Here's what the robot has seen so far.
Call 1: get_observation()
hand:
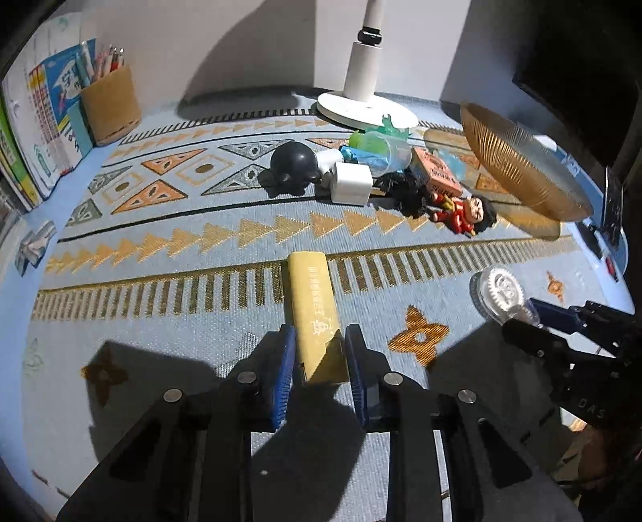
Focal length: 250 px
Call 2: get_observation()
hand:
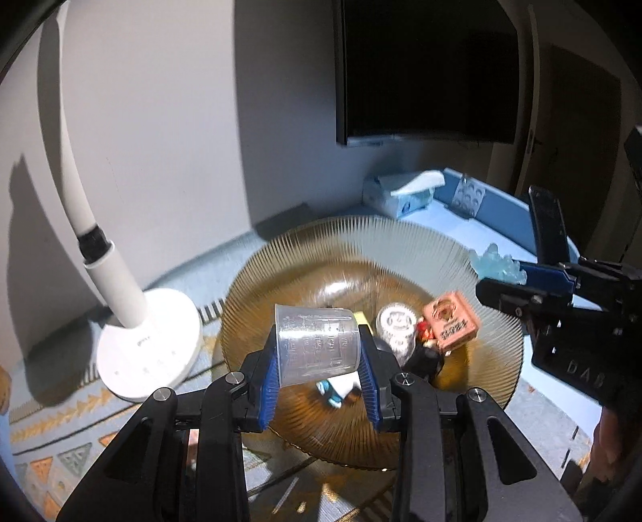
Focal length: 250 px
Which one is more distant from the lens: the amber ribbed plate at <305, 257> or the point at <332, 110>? the point at <332, 110>
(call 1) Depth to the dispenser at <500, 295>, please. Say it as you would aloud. fifteen centimetres
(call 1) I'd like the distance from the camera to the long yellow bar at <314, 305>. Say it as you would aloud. thirteen centimetres
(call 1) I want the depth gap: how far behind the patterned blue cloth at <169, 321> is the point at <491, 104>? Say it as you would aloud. twenty-six centimetres
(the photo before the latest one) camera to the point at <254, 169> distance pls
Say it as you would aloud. twenty-one centimetres
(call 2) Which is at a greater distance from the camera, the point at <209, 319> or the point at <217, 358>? the point at <209, 319>
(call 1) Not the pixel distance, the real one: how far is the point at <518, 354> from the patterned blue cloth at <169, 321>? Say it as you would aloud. twenty-four centimetres
